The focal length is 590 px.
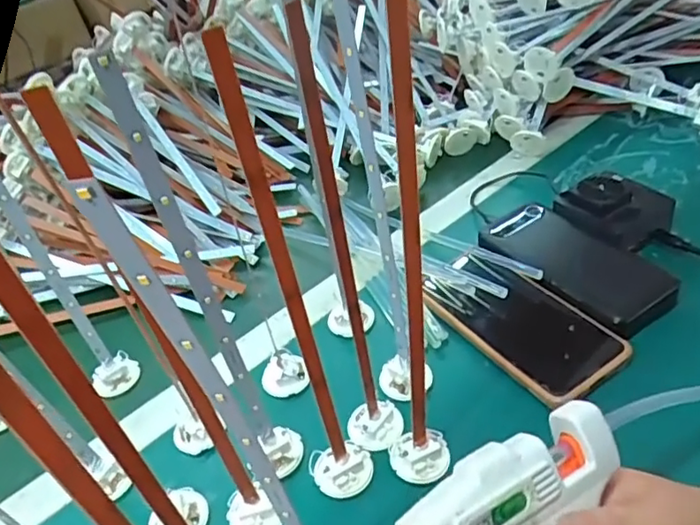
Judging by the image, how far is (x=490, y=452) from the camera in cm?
26.1

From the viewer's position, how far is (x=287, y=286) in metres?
0.297

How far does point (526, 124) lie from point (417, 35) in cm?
22.0

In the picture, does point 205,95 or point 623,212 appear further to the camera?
point 205,95

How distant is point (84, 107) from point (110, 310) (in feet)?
0.788

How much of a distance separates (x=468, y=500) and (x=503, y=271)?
0.905 feet

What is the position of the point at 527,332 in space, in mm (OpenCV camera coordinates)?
(136, 54, 455)

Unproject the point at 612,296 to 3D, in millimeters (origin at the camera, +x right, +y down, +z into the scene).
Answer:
(196, 25, 445)

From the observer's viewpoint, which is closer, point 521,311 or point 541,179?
point 521,311

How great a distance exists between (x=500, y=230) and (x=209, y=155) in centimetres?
36.3

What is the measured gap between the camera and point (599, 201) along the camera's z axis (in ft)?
1.664

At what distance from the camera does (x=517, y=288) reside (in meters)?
0.481

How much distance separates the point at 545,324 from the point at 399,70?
10.86 inches

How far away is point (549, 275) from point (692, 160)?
0.828ft

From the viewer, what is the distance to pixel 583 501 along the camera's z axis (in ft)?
0.865

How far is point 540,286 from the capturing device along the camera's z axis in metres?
0.476

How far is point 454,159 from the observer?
69.1cm

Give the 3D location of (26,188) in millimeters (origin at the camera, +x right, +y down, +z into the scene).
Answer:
(-338, -77, 623)

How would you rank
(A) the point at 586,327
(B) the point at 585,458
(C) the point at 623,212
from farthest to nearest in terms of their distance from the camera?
(C) the point at 623,212, (A) the point at 586,327, (B) the point at 585,458

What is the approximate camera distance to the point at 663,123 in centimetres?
65.4

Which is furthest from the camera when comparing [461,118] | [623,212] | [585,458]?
[461,118]

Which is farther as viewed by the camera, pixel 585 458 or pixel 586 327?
pixel 586 327

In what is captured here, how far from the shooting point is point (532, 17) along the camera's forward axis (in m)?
0.674
